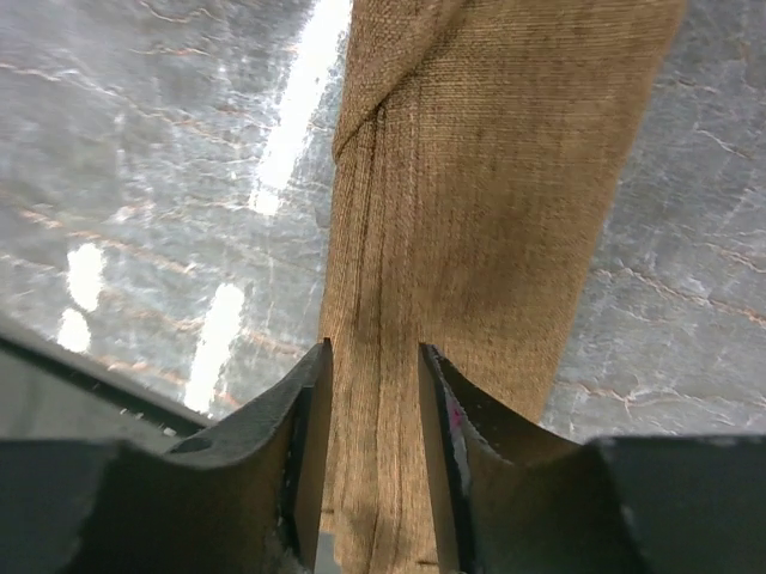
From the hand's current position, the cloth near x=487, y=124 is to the right.
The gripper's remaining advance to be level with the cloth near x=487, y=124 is 4.2 centimetres.
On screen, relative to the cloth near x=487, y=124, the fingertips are lower.
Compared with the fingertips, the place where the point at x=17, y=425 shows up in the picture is lower.
